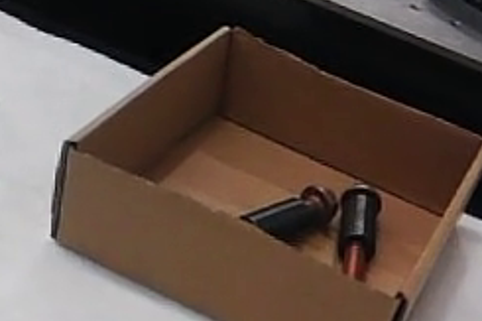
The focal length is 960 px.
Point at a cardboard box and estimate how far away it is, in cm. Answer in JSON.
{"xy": [241, 125], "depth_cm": 52.4}
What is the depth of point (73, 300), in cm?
38.8
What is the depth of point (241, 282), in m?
0.382
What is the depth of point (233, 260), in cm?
37.9
